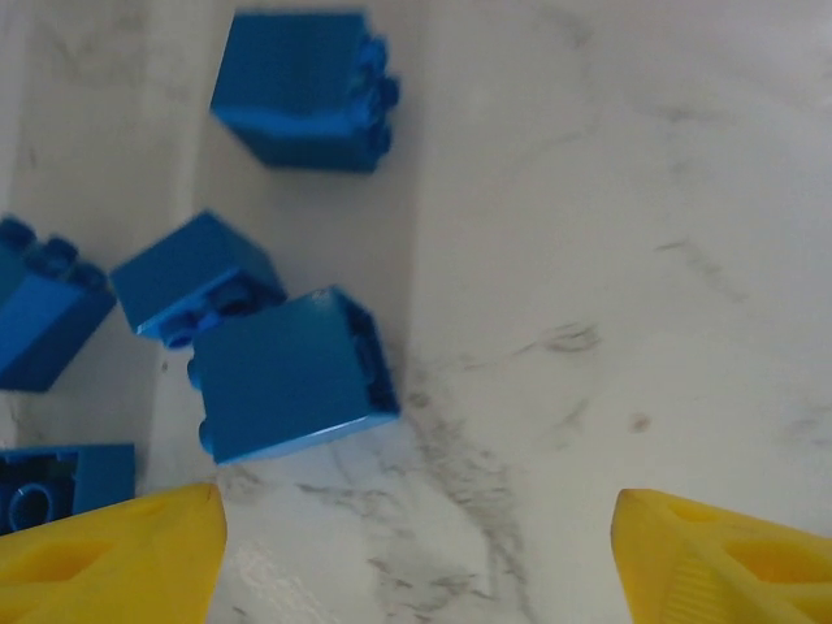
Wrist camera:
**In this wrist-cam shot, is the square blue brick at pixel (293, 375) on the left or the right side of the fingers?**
I'd say left.

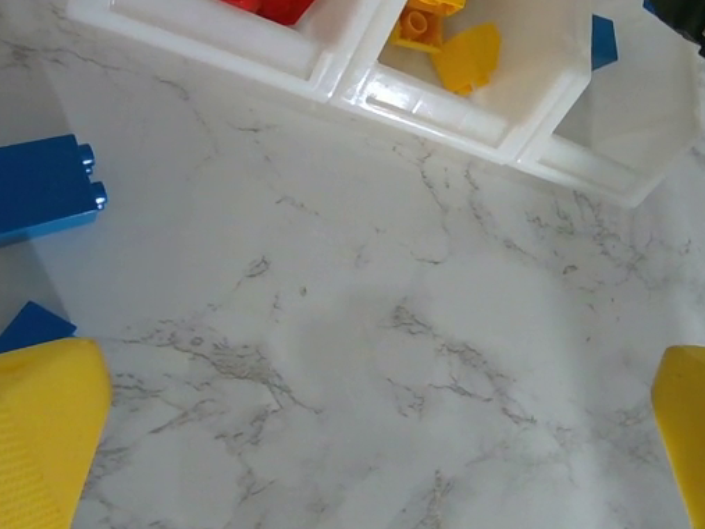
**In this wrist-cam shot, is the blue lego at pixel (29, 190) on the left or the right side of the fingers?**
I'd say left.

